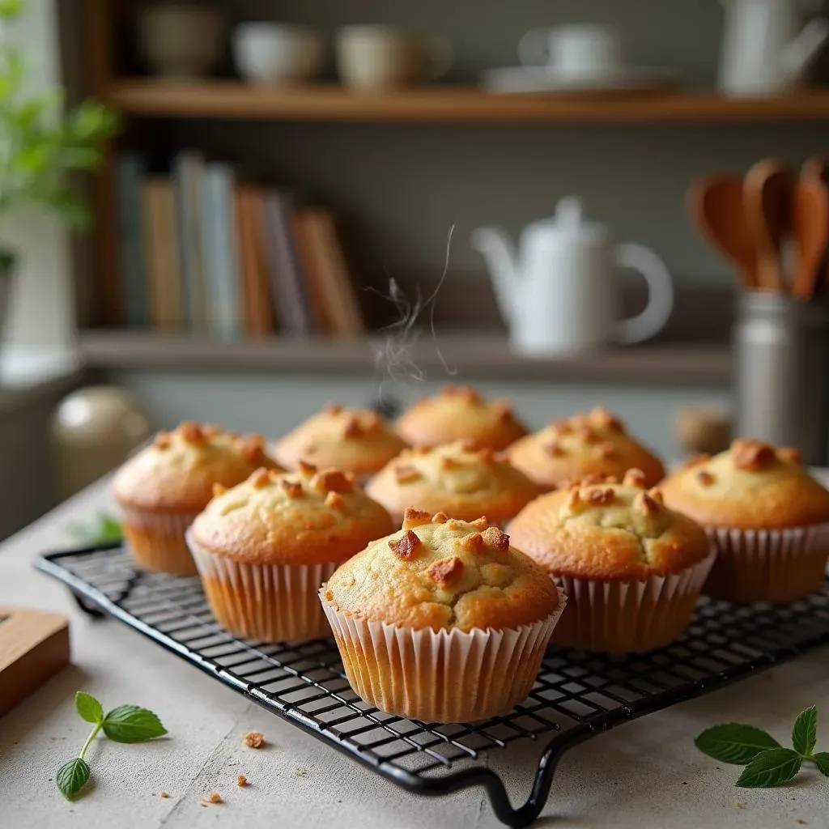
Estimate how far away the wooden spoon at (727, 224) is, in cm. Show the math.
Edges: (723, 174), (744, 286)
Physical size parallel to the image plane ≈ 5.7 cm
Apparent size = √((744 − 723)² + (286 − 174)²) = 114 px
Focal length ≈ 1880 px
Distance from the camera = focal length × physical size / apparent size = 1880 × 5.7 / 114 = 94.0 cm
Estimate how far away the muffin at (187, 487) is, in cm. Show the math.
Edges: (255, 435), (153, 571)
Physical size parallel to the image plane ≈ 6.3 cm
Apparent size = √((255 − 153)² + (571 − 435)²) = 170 px
Distance from the camera = focal length × physical size / apparent size = 1880 × 6.3 / 170 = 69.7 cm
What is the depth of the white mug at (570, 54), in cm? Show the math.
Edges: (518, 56), (621, 46)
Physical size parallel to the image plane ≈ 6.3 cm
Apparent size = √((621 − 518)² + (56 − 46)²) = 103 px
Distance from the camera = focal length × physical size / apparent size = 1880 × 6.3 / 103 = 115.0 cm
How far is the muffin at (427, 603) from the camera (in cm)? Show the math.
Edges: (320, 603), (565, 603)
Physical size parallel to the image plane ≈ 7.4 cm
Apparent size = 565 − 320 = 245 px
Distance from the camera = focal length × physical size / apparent size = 1880 × 7.4 / 245 = 56.8 cm
